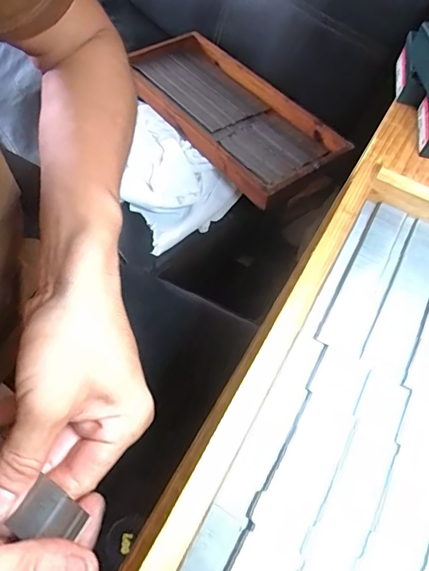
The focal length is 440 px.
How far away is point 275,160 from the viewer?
2.326ft

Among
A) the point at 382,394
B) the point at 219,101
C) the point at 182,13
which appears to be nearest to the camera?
the point at 382,394

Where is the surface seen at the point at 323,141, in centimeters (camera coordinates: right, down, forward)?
(18.9, -25.2, 73.8)

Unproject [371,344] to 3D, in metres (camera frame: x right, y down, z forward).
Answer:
(0.091, 0.032, 0.268)

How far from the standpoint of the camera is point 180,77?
818mm

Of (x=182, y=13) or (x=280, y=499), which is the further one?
(x=182, y=13)

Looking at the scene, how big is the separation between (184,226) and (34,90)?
1.523 feet

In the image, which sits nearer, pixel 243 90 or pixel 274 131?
pixel 274 131

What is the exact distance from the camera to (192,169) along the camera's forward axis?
0.723 m

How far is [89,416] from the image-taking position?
250 mm

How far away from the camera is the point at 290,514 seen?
0.228m

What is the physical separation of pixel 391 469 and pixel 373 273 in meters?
0.111

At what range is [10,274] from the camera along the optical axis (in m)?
0.382

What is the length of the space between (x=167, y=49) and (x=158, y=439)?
0.783 metres

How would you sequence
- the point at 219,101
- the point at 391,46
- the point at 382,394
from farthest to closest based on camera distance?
the point at 219,101
the point at 391,46
the point at 382,394

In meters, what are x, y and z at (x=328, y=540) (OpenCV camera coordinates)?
(0.052, 0.116, 0.225)

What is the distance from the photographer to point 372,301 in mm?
280

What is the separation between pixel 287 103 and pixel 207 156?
199 mm

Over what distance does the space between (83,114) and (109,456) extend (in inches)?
8.94

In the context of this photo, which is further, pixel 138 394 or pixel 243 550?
pixel 138 394

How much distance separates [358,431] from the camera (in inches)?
9.78

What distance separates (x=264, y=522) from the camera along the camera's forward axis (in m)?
0.225

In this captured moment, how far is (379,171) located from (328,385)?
5.84 inches
